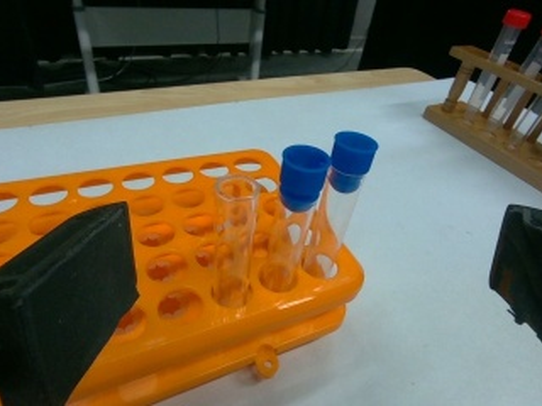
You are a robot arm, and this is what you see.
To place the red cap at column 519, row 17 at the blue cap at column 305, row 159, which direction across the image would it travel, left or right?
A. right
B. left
B
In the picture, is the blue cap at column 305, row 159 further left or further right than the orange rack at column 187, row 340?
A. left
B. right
B
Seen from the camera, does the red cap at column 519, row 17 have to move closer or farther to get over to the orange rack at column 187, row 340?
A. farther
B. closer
B
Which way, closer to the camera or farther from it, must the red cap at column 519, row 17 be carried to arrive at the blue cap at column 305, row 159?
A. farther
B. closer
B
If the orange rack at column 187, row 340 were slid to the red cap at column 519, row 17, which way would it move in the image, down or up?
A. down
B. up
B
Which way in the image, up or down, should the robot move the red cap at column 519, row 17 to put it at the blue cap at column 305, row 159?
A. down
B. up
A
